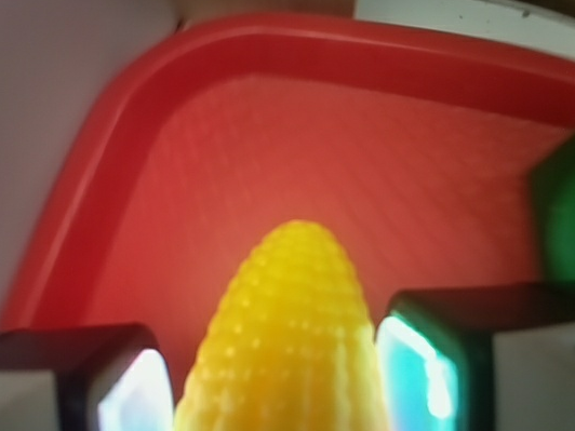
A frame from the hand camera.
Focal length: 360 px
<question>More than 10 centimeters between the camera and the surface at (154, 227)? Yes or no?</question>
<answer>yes</answer>
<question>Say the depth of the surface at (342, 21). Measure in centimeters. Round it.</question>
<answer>13</answer>
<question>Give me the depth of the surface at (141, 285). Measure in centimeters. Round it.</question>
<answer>12</answer>
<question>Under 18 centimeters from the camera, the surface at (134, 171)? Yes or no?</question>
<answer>yes</answer>
